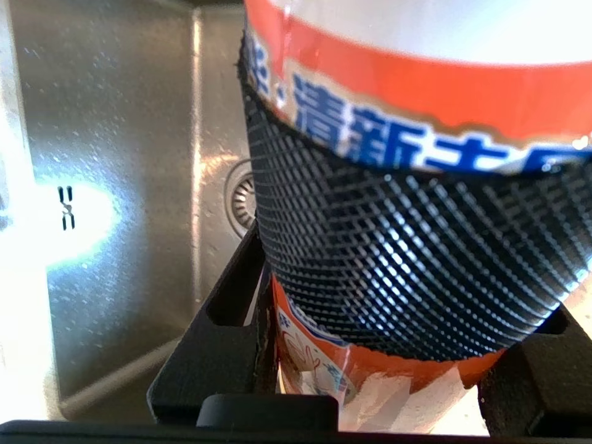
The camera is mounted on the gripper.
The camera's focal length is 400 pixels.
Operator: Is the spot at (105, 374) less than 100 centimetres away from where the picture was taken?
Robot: Yes
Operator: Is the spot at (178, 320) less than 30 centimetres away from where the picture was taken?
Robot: No
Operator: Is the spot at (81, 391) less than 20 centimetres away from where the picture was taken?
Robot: No
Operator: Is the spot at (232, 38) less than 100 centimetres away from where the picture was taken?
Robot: Yes
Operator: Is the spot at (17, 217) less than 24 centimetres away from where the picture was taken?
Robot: No
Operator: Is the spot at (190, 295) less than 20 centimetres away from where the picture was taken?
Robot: No
